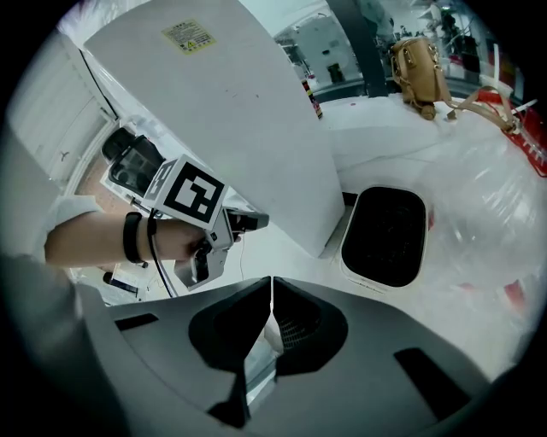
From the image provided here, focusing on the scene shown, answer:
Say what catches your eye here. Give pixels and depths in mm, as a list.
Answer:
- door (248,111): 172 mm

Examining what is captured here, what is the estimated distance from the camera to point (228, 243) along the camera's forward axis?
17.5 centimetres

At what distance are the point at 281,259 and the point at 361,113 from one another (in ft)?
2.171

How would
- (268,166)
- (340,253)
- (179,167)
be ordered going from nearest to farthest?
(179,167), (268,166), (340,253)

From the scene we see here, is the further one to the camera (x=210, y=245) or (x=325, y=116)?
(x=325, y=116)

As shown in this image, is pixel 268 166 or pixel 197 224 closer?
pixel 197 224

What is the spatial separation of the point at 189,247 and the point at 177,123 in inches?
6.71

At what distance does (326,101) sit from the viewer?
1.460 ft

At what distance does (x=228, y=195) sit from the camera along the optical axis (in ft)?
0.826

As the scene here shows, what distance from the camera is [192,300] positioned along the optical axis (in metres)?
0.061

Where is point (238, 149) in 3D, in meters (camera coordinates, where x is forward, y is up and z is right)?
(0.187, 0.103, -0.055)

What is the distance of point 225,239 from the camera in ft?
0.558

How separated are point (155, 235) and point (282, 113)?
0.286 meters

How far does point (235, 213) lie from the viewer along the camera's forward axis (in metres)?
0.185

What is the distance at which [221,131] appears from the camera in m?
0.161

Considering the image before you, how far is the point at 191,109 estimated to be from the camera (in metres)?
0.124

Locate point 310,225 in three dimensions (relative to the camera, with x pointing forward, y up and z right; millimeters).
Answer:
(391, -34, 115)

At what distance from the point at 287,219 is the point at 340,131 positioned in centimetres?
29.1
